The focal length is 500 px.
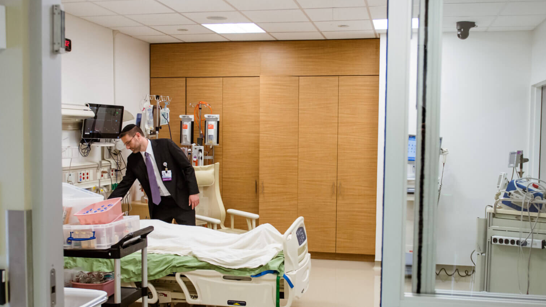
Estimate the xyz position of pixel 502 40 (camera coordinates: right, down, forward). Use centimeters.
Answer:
(73, -36, 159)

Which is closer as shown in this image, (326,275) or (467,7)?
(467,7)

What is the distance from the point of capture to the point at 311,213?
621 cm

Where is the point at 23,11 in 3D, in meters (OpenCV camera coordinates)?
(-0.81, -0.46, 1.65)

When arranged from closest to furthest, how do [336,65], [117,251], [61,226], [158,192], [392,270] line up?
[392,270], [61,226], [117,251], [158,192], [336,65]

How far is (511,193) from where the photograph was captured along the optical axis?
154cm

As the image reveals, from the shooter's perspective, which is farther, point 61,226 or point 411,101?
point 61,226

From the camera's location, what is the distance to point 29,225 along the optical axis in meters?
1.67

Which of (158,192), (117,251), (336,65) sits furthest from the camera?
(336,65)

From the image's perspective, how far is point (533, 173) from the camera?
1.55m

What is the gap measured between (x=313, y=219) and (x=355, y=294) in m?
1.56

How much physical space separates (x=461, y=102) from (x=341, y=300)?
136 inches

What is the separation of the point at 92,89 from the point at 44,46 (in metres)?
3.93

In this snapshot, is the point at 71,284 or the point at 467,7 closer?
the point at 467,7

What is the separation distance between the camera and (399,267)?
143 centimetres

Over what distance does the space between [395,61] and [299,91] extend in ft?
15.9

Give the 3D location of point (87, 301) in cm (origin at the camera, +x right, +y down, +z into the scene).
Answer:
(-93, 74, 248)

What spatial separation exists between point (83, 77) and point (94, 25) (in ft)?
2.06

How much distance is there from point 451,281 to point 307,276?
2.60 meters

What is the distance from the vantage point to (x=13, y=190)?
166cm

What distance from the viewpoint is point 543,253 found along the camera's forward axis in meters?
1.61

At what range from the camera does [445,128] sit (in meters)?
1.48

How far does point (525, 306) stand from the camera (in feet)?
4.61
